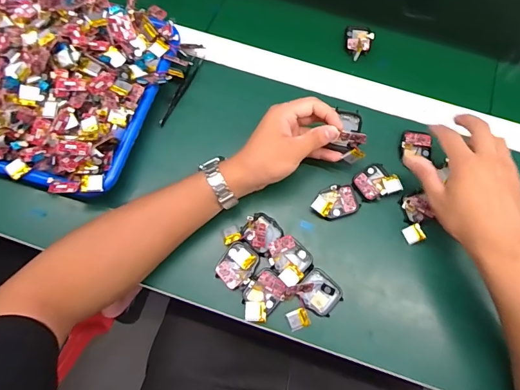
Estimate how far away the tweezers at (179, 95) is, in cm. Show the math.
Opposite edges: (199, 57), (160, 126)
True size across the line of sight: about 10.5 cm
Size in the image = sqrt((199 - 160)^2 + (126 - 57)^2) = 79 px
Focal length: about 380 px
Depth = focal length * true size / size in the image = 380 * 10.5 / 79 = 50.5 cm
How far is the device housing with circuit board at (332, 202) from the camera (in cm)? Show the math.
Opposite edges: (310, 205), (359, 205)
True size across the line of sight: about 5.8 cm
Size in the image = 359 - 310 = 49 px
Depth = focal length * true size / size in the image = 380 * 5.8 / 49 = 45.0 cm
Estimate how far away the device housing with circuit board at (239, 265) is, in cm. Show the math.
Opposite edges: (252, 248), (221, 280)
True size across the line of sight: about 5.0 cm
Size in the image = sqrt((252 - 221)^2 + (280 - 248)^2) = 45 px
Depth = focal length * true size / size in the image = 380 * 5.0 / 45 = 42.2 cm
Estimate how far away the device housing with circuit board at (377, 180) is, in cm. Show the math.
Opposite edges: (355, 189), (395, 174)
True size across the line of sight: about 5.1 cm
Size in the image = sqrt((395 - 355)^2 + (189 - 174)^2) = 43 px
Depth = focal length * true size / size in the image = 380 * 5.1 / 43 = 45.1 cm
